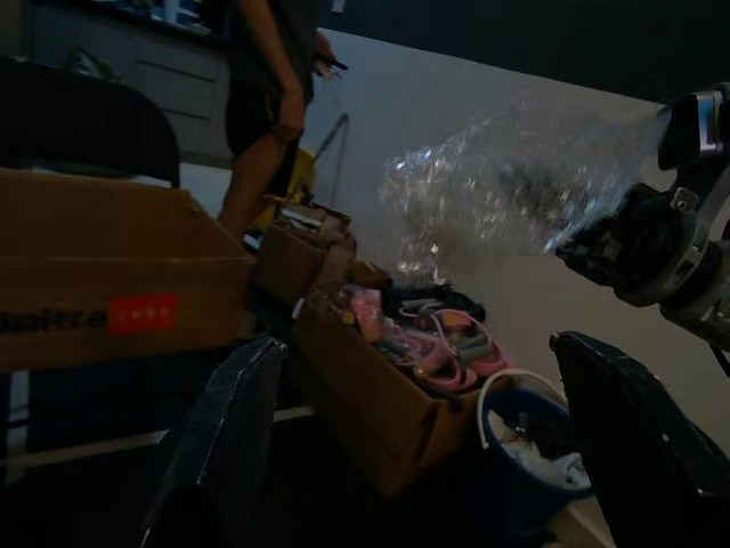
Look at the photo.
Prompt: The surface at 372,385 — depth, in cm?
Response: about 92.5 cm

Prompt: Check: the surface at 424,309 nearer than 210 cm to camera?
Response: yes

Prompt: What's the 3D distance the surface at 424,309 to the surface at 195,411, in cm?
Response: about 96.6 cm

